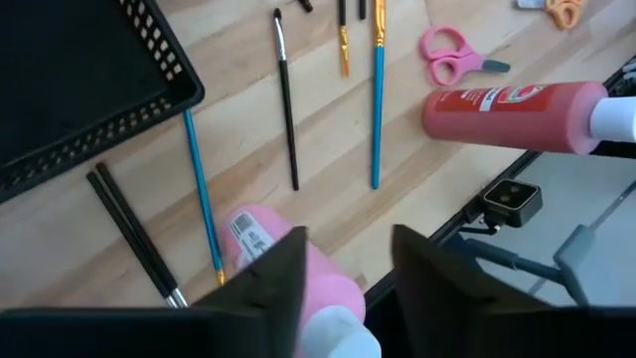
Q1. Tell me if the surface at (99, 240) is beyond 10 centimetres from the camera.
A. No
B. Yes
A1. B. Yes

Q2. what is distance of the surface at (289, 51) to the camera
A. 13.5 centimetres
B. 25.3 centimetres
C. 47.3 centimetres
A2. B. 25.3 centimetres

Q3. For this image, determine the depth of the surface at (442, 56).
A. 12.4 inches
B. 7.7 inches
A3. A. 12.4 inches

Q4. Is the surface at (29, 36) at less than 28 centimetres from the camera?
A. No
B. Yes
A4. B. Yes

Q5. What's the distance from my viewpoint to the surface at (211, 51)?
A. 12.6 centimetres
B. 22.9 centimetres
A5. B. 22.9 centimetres

